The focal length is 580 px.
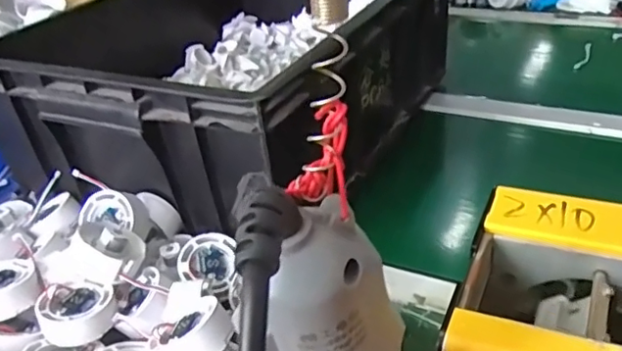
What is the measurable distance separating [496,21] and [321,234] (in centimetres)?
99.5

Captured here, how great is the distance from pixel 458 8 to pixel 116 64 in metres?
0.604

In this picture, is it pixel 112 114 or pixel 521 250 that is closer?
pixel 521 250

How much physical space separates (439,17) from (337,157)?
667 millimetres

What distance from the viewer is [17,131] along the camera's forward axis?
597mm

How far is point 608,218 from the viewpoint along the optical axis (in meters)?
0.292

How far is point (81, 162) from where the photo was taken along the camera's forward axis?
1.876 ft

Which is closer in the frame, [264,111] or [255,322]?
[255,322]

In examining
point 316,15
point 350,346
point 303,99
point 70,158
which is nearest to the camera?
point 350,346

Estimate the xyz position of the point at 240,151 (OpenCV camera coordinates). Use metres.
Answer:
(-0.055, -0.018, 0.467)

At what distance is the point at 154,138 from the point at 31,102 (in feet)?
0.446

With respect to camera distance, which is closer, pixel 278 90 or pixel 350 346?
pixel 350 346

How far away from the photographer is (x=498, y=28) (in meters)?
1.043

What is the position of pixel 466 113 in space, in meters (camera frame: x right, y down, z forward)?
(0.204, -0.081, 0.754)

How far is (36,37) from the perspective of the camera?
2.261 ft

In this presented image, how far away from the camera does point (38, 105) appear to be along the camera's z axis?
537 mm

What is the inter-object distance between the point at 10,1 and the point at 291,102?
1.469 ft

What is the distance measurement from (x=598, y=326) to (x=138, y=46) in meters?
0.727

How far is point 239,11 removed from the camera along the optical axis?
2.932 feet

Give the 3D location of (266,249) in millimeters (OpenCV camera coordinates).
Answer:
(-8, 15, 115)

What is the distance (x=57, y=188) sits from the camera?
1.914 feet

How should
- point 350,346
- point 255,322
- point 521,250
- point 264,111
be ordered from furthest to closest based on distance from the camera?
point 264,111, point 521,250, point 350,346, point 255,322

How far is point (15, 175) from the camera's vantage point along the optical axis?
0.643m
